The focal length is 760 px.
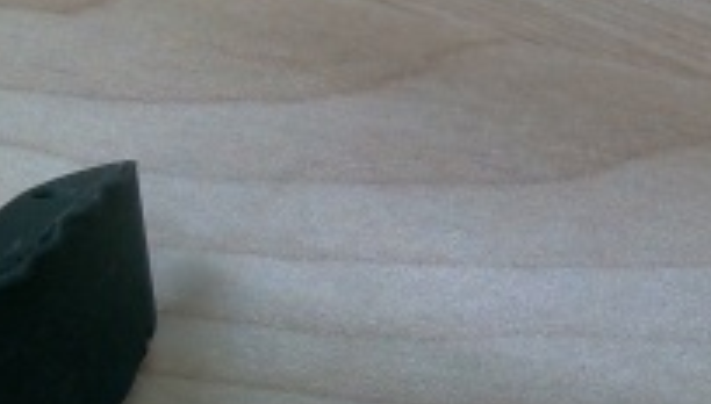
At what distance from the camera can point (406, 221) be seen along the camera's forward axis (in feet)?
0.341

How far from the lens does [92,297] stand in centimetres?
7.8

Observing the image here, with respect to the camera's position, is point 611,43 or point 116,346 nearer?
point 116,346

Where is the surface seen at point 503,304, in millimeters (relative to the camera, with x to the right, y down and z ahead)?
(19, 13, 98)

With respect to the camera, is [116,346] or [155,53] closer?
[116,346]

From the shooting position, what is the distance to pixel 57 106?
0.117 m

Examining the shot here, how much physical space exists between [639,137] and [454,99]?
2.7 centimetres

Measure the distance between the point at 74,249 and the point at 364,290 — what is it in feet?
0.126

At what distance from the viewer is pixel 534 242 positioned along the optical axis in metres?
0.101

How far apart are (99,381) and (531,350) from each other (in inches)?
1.96

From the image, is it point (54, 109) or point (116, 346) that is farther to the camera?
point (54, 109)

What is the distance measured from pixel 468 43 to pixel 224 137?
0.039m

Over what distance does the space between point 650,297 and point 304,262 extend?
0.149ft

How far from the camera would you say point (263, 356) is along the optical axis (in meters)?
0.099

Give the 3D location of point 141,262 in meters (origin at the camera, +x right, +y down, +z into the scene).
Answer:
(-0.023, 0.007, 0.088)

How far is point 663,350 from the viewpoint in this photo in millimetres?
93

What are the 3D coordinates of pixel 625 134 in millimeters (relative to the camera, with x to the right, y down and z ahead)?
(39, -10, 105)

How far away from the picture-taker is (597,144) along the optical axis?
0.105 meters

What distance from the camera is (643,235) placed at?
99 millimetres

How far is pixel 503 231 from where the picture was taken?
0.102 meters
